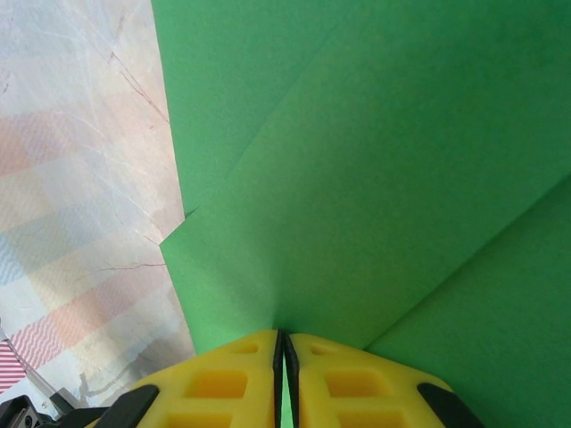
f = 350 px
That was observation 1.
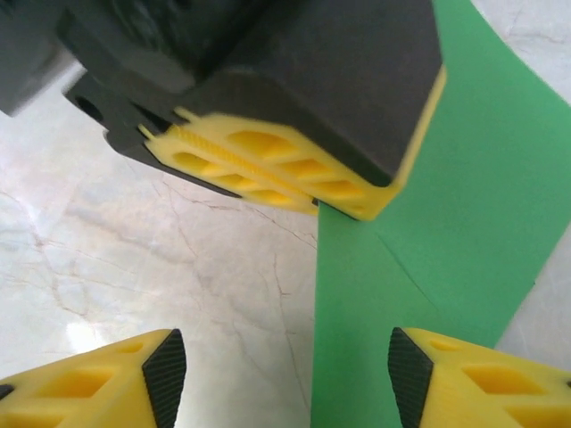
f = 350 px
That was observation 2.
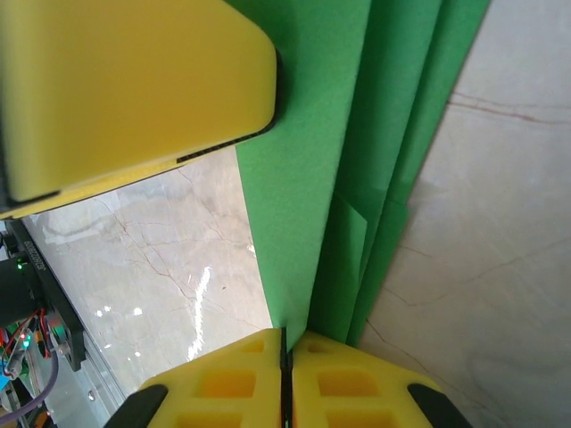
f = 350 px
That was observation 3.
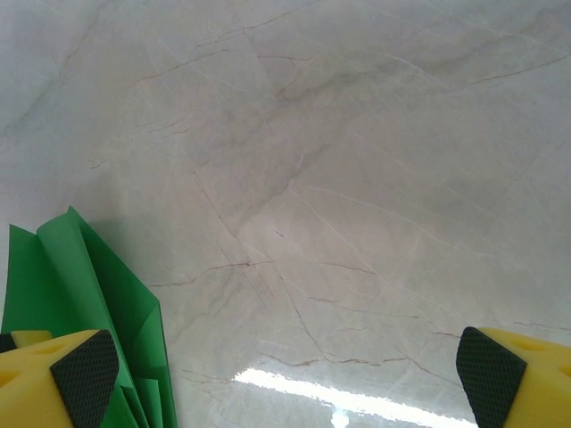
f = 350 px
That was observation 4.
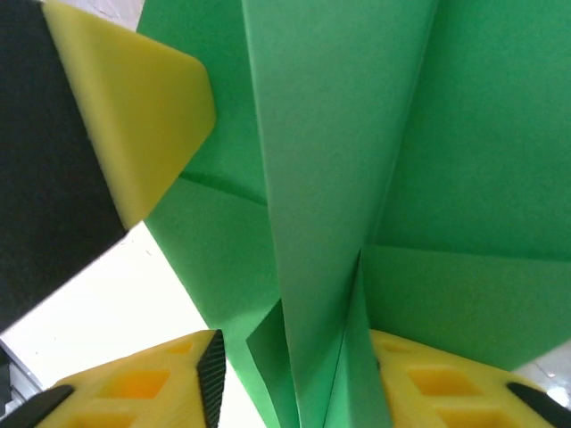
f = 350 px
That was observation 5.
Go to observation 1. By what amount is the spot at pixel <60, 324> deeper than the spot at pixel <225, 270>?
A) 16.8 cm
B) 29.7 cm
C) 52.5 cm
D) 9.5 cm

A

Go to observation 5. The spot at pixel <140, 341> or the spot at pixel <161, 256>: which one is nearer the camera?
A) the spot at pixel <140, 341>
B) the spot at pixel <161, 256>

B

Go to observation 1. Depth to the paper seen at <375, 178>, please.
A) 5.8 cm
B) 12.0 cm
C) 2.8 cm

A

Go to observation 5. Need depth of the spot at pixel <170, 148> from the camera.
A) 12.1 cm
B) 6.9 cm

B

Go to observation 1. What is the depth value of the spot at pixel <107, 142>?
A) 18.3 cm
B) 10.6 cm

B

